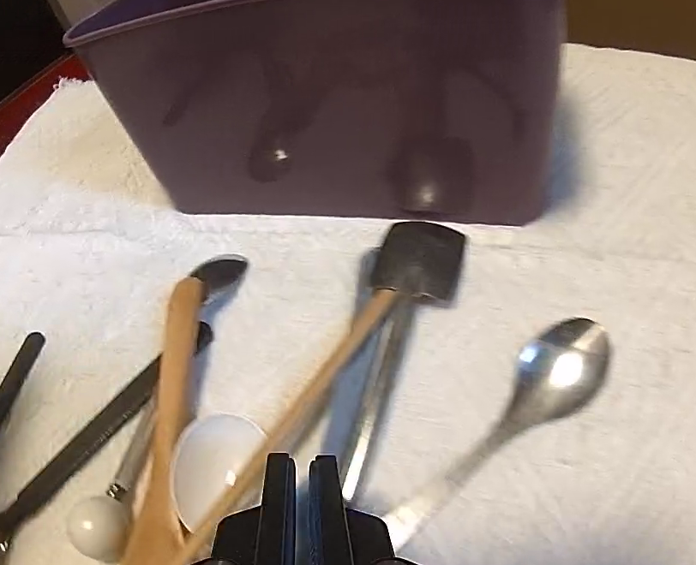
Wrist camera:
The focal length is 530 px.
- The point at <600, 23> or the point at <268, 542>: which one is farther away from the camera?
Options: the point at <268, 542> | the point at <600, 23>
- the point at <600, 23>
- Quick one: depth of the point at <605, 438>?
Options: 3.2cm | 14.7cm | 31.7cm | 6.8cm
- 14.7cm
- Range to the point at <365, 402>?
Options: 29.3cm | 16.9cm | 5.6cm | 9.7cm
- 16.9cm
- Work out how far the point at <63, 147> is from the point at <268, 542>.
Options: 51.7cm | 34.2cm
- 34.2cm
- Which one is farther, camera-wise: the point at <684, 273> or the point at <169, 131>?
Options: the point at <684, 273> | the point at <169, 131>
- the point at <169, 131>
- How far into the scene is the point at <63, 147>, counting from the camera?
Options: 70.2cm | 15.6cm | 33.1cm
- 33.1cm
